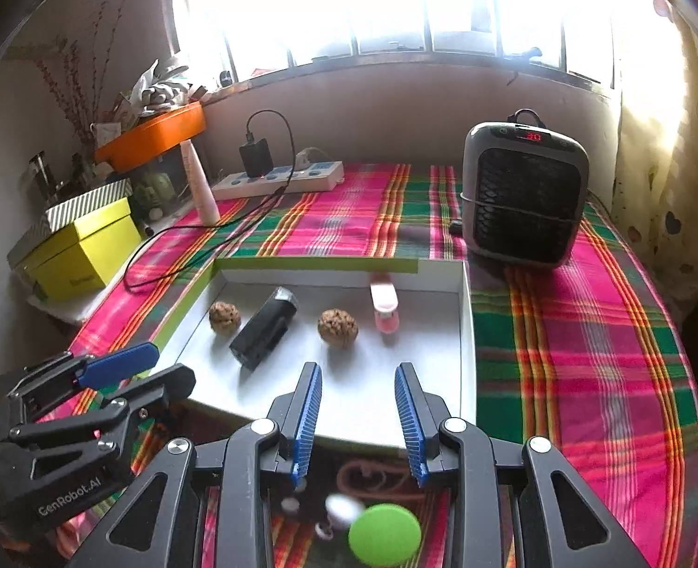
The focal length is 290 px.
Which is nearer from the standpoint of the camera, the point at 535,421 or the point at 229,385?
the point at 535,421

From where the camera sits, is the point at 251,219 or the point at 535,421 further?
the point at 251,219

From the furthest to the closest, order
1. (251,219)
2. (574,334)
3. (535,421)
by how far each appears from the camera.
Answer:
1. (251,219)
2. (574,334)
3. (535,421)

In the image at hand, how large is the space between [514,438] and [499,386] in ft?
0.13

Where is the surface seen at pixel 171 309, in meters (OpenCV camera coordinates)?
(-0.203, 0.027, 0.283)

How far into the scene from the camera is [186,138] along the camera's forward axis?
48.8cm

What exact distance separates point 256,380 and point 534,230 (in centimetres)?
26.5

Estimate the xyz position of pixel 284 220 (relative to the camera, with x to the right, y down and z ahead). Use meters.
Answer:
(-0.087, -0.086, 0.378)

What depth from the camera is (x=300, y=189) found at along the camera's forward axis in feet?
1.47

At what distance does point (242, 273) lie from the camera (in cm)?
28.0

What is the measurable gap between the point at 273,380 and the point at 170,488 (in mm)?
155

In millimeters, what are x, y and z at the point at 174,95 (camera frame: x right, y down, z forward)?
(-351, -384, 405)

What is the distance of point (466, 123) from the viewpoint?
0.45m

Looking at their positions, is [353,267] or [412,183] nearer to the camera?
[353,267]

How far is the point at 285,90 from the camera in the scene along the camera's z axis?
0.49 m

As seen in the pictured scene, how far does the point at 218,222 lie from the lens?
1.411ft

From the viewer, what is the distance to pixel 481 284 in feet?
0.80

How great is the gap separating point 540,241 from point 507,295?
60 mm

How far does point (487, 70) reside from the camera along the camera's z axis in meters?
0.38

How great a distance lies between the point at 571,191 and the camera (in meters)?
0.18

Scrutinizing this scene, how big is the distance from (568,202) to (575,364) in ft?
0.44

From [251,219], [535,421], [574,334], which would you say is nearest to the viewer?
[535,421]

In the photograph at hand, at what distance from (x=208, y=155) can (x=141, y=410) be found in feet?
2.27
